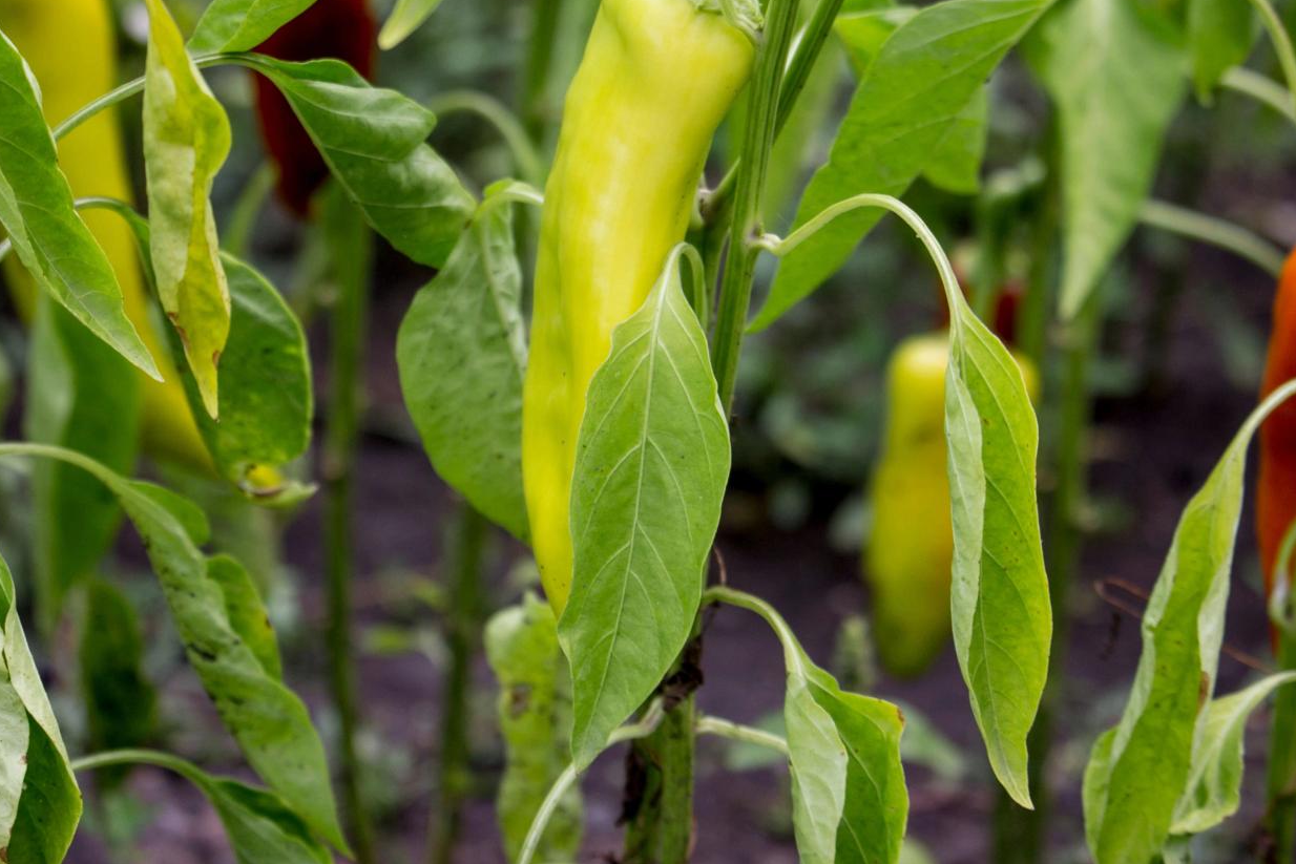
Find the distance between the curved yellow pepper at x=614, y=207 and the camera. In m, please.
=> About 0.584 meters.
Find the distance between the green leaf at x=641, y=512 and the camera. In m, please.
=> About 0.555 meters.
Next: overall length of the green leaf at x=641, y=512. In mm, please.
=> About 106 millimeters.
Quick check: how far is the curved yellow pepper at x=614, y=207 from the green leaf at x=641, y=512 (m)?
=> About 0.070 meters.
